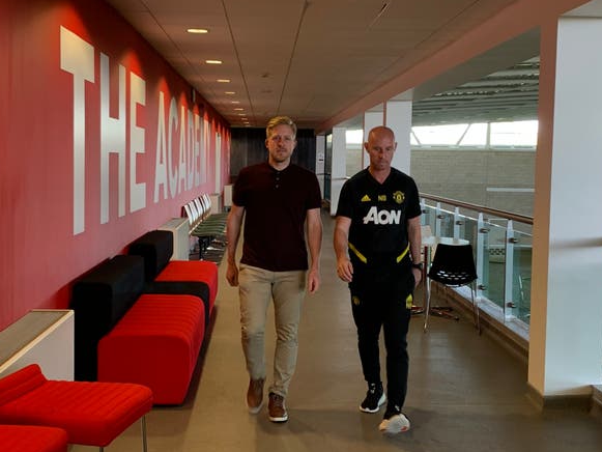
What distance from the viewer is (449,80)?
7943 millimetres

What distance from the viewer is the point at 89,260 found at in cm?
507

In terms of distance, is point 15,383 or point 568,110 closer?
point 15,383

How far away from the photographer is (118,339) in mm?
4322

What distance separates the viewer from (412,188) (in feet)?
13.1

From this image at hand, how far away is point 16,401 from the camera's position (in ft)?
9.12

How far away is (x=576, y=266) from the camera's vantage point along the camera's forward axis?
4.46 m

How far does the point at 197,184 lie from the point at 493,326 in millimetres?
7668

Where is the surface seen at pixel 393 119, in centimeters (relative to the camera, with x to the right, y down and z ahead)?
(132, -152, 1041)

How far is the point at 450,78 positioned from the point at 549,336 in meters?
3.99

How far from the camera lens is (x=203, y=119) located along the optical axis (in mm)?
14128

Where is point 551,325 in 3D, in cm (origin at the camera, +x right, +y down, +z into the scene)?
(154, 61, 448)

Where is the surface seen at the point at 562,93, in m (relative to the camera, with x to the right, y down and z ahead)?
(1.54, -0.78, 4.32)

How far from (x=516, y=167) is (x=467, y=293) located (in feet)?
74.2

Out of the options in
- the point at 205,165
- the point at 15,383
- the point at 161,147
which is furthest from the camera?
the point at 205,165

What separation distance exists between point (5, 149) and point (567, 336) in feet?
11.1

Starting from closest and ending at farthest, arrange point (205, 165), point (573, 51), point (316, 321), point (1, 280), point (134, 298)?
point (1, 280), point (573, 51), point (134, 298), point (316, 321), point (205, 165)

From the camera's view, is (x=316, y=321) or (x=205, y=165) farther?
(x=205, y=165)

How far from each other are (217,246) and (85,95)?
27.5ft

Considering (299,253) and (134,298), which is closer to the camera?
(299,253)

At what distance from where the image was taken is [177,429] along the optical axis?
397cm

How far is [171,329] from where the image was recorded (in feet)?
14.7

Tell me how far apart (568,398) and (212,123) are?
522 inches
